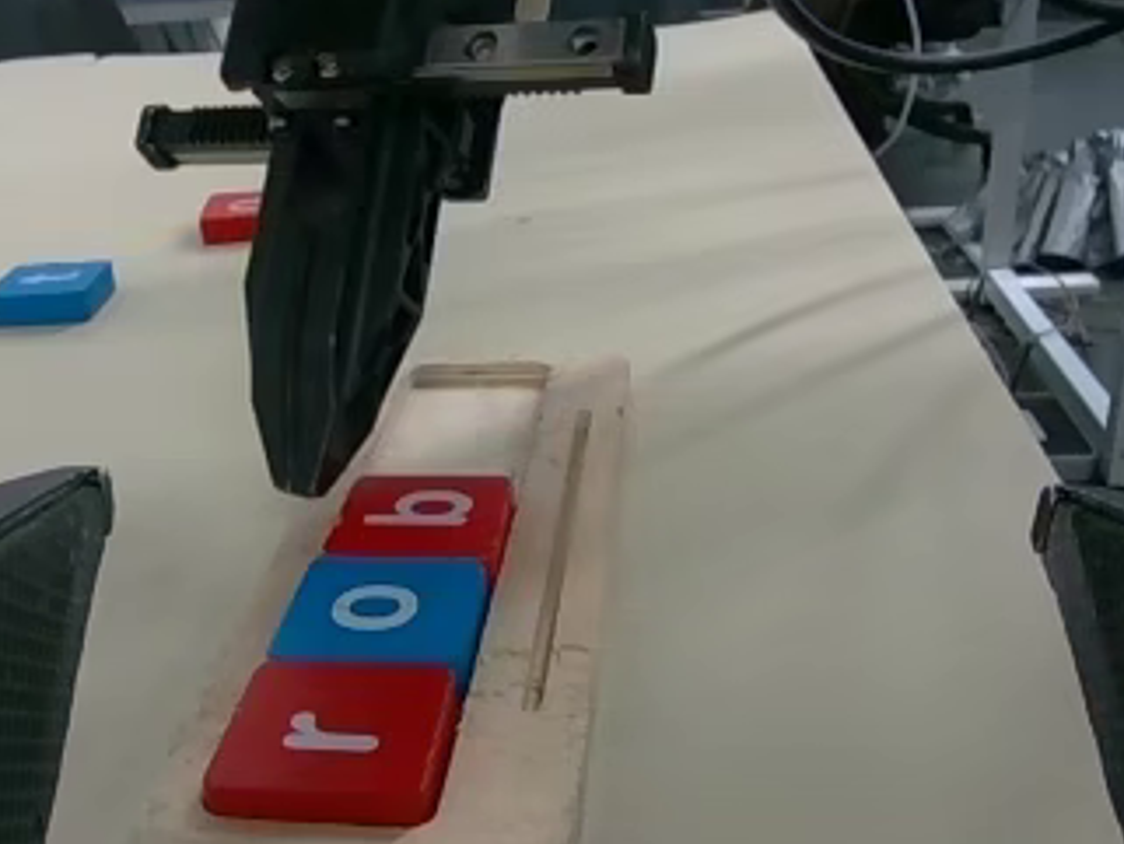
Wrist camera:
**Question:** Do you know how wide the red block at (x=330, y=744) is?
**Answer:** 3 cm

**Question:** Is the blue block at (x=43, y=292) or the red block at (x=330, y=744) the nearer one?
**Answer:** the red block

